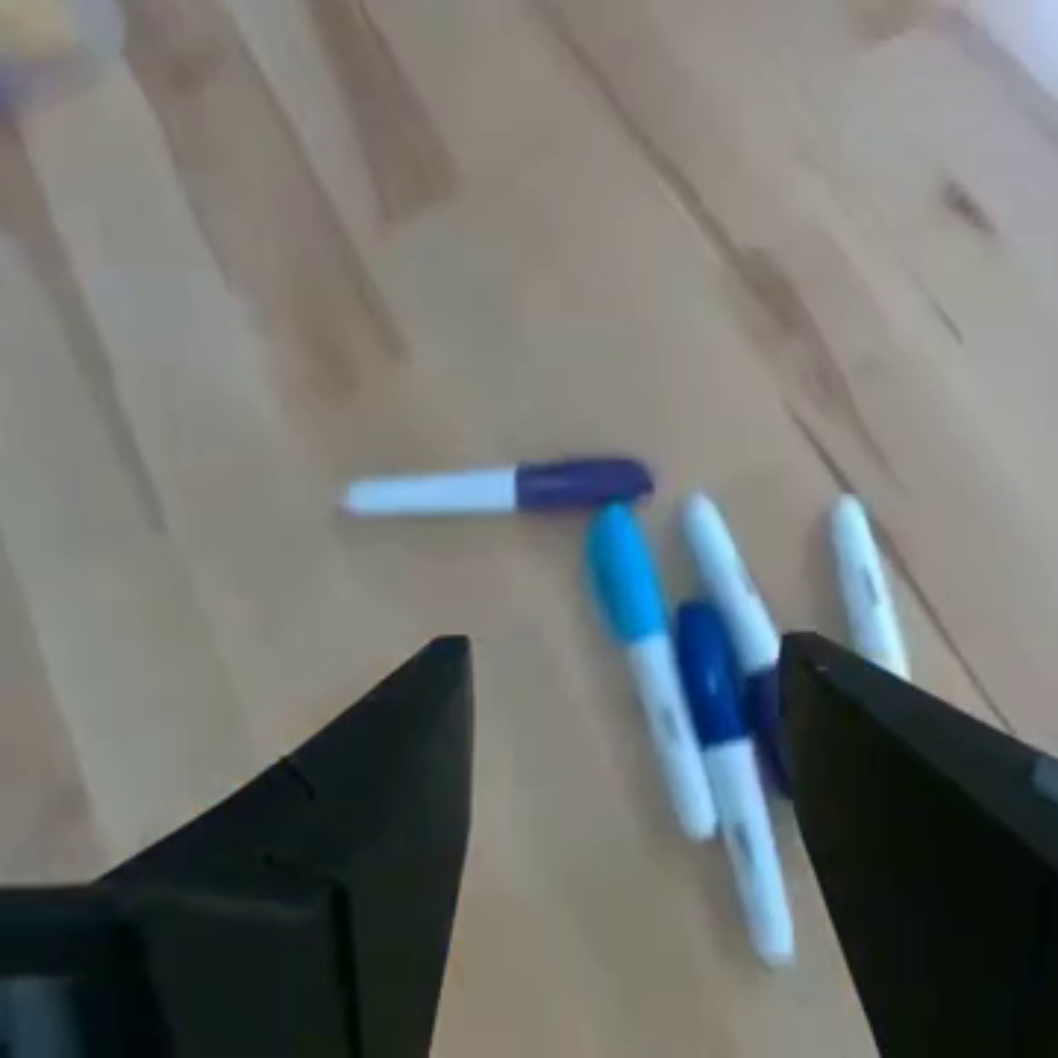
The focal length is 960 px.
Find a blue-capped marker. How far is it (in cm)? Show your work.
Pixel: (627, 586)
Edge pixels: (601, 513), (713, 831)
Apparent span = sqrt((713 - 601)^2 + (831 - 513)^2) = 337 px
Real span ≈ 8.6 cm
Depth = focal length * real span / apparent span = 960 * 8.6 / 337 = 24.5 cm
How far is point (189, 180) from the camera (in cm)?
32.5
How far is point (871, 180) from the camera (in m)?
0.298
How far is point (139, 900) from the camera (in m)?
0.035
